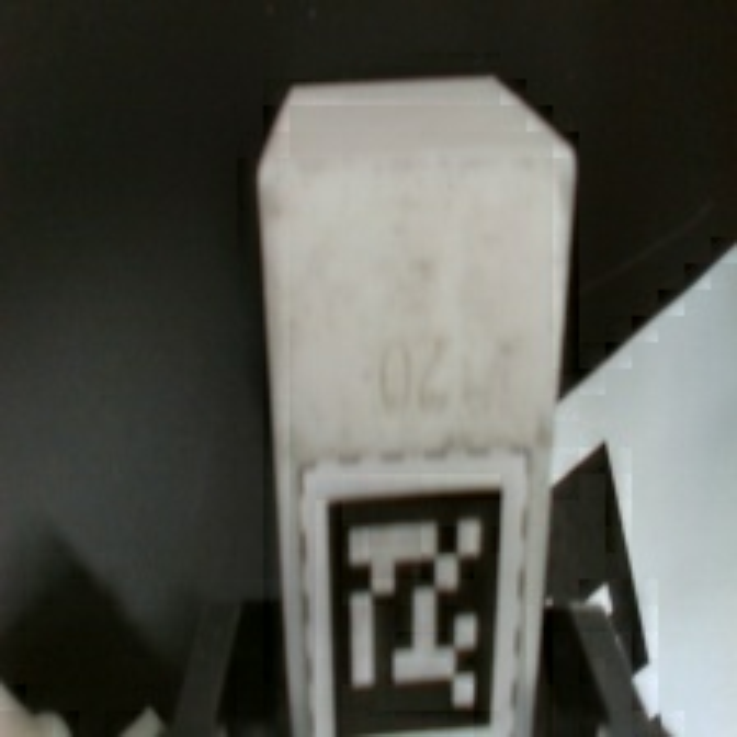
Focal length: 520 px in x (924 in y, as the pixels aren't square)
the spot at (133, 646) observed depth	9.9 cm
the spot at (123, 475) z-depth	8.7 cm
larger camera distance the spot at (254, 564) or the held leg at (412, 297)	the spot at (254, 564)
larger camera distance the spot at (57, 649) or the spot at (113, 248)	the spot at (57, 649)
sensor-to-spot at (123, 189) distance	7.3 cm
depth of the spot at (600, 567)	11.4 cm
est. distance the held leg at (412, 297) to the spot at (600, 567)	8.0 cm
